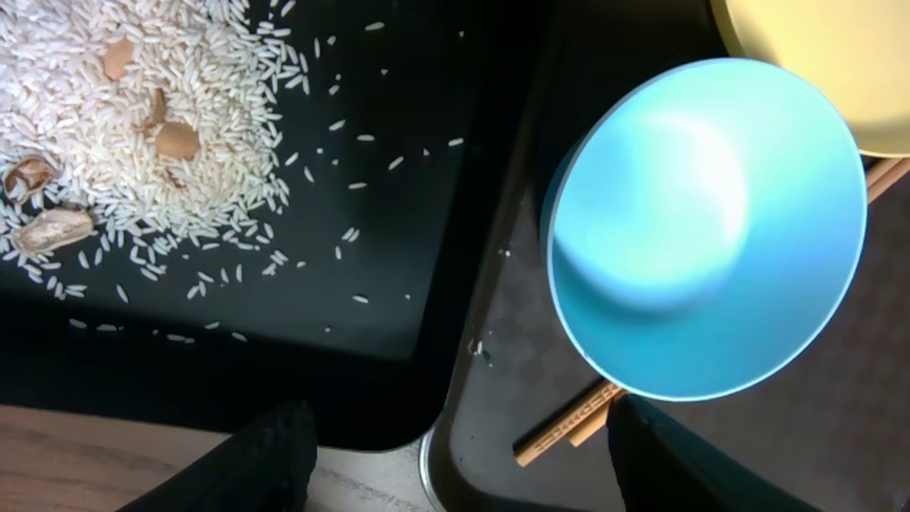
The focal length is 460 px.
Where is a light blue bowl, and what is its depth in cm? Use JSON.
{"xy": [703, 221], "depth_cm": 20.4}
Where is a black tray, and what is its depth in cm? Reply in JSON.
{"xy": [367, 370], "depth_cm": 20.1}
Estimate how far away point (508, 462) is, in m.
0.22
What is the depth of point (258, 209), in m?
0.18
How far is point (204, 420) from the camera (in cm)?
15.7
